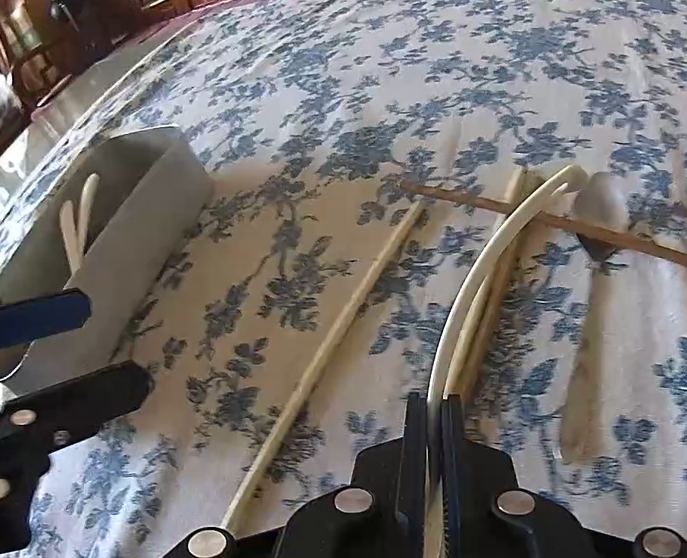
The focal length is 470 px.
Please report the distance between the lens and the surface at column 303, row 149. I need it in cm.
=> approx. 33.4 centimetres
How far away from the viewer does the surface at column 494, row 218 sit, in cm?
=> approx. 23.5 centimetres
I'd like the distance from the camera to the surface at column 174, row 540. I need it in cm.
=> approx. 18.0 centimetres
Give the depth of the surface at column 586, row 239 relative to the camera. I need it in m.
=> approx. 0.207 metres
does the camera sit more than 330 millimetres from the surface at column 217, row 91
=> yes
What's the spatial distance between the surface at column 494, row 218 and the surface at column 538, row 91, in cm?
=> approx. 13.7 centimetres
